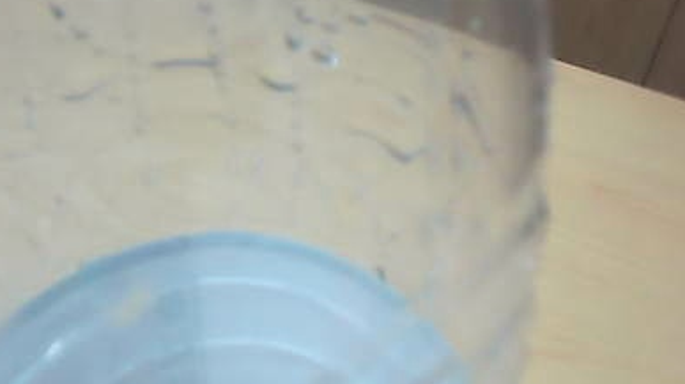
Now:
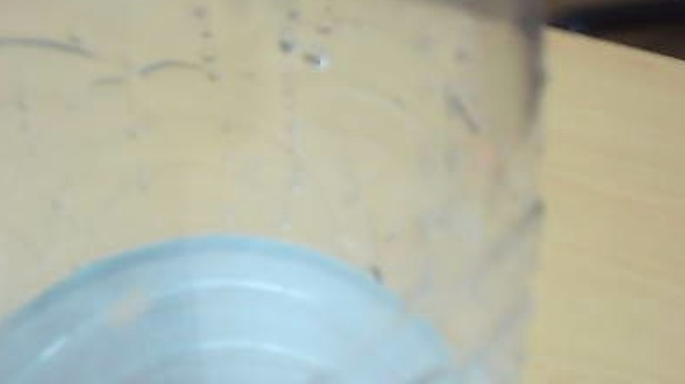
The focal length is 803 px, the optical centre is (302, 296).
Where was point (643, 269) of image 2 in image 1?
out of view
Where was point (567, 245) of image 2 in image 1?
out of view
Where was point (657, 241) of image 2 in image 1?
out of view
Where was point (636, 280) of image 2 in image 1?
out of view
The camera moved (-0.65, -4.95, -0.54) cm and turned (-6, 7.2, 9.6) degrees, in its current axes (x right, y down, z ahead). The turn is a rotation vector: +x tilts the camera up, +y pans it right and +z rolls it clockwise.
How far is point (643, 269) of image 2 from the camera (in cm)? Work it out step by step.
Match in image 1: out of view, so can't triangulate
Estimated depth ~ 41.3 cm
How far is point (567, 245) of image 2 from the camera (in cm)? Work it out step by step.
Match in image 1: out of view, so can't triangulate
Estimated depth ~ 42.4 cm
